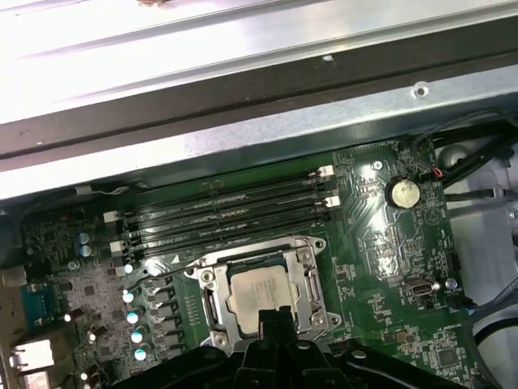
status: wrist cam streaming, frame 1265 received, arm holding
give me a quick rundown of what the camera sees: A green circuit board with a processor socket, long dark memory slots and a round coin battery sits next to a metal rail. Black cables run along the right side, and the dark gripper pokes in at the bottom.
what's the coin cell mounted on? the green circuit board
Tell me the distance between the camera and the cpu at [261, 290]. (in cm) 22.1 cm
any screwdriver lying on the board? No, there's no screwdriver on the board.
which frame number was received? frame 1265
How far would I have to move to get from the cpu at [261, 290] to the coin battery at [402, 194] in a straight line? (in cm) 11.9 cm
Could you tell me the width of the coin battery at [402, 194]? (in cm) 2.4 cm
